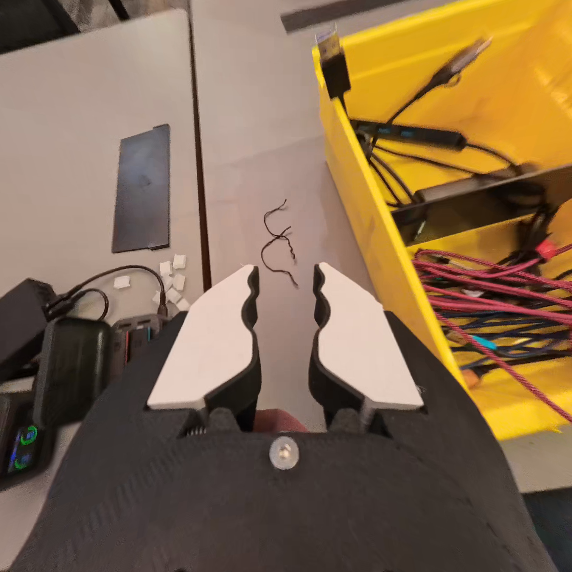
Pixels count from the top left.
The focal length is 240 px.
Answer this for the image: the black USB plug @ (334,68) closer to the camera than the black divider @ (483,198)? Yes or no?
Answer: Yes.
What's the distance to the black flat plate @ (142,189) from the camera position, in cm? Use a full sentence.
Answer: The black flat plate @ (142,189) sits 31.4 centimetres from the camera.
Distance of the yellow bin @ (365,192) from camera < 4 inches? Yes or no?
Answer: No.
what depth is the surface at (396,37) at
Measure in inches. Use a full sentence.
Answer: The distance between the lens and the surface at (396,37) is 7.4 inches.
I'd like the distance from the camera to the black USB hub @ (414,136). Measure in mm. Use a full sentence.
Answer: Relative to the camera, the black USB hub @ (414,136) sits at a depth of 188 millimetres.
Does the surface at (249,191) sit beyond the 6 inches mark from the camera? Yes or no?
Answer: Yes.
